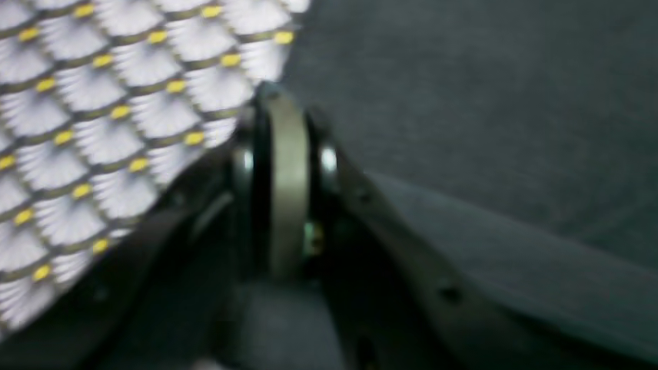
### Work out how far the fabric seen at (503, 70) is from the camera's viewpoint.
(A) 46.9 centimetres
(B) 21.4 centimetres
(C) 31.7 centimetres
B

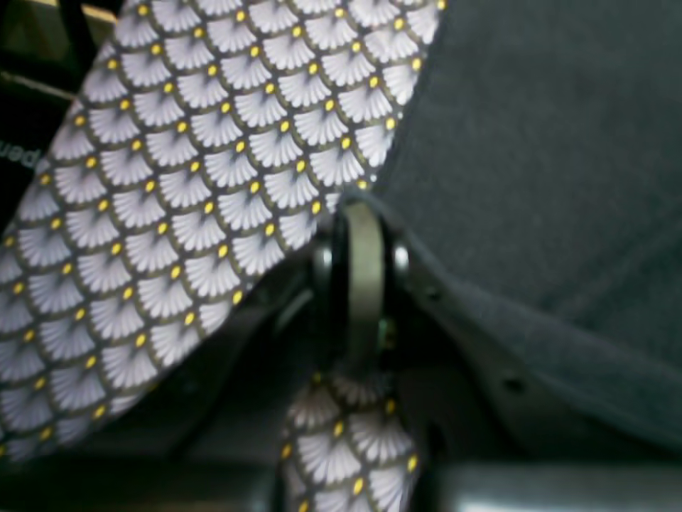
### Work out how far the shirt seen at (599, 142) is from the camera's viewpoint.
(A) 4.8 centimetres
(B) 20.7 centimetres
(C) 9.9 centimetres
B

